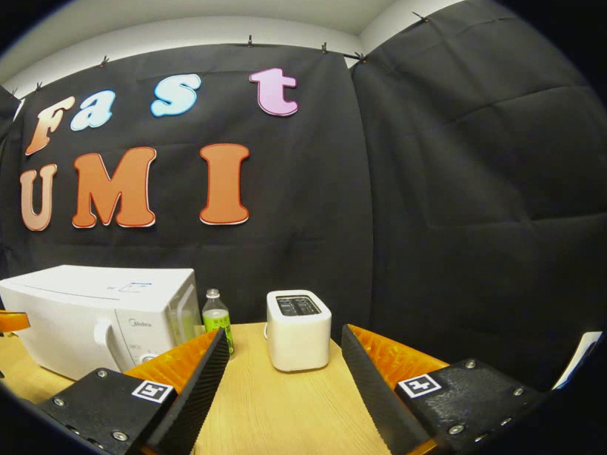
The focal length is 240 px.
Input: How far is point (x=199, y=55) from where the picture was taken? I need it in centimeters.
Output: 73.0 centimeters
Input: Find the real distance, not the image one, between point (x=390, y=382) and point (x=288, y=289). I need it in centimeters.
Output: 77.3 centimeters
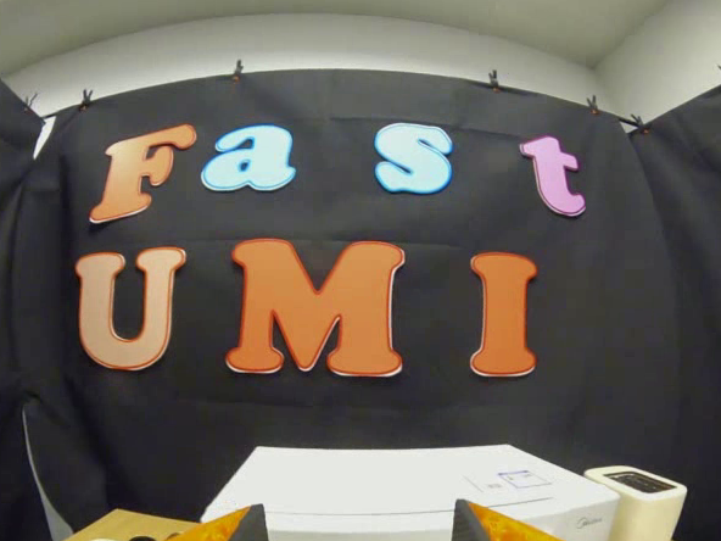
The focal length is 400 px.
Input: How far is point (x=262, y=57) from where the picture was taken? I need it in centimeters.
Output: 118.3 centimeters
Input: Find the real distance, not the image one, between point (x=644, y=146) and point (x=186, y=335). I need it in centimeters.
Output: 146.8 centimeters
